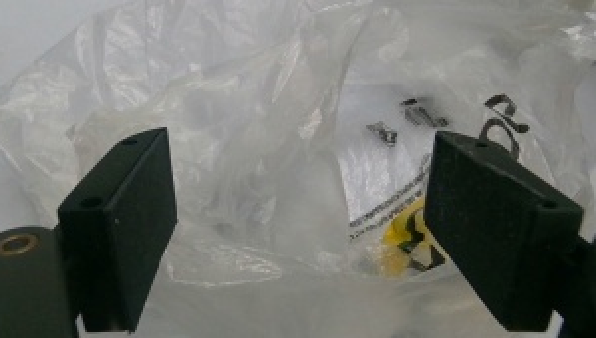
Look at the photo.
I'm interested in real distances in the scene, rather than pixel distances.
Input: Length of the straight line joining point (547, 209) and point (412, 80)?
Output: 24.1 cm
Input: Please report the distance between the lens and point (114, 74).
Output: 21.5 cm
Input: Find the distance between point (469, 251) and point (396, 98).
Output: 21.9 cm
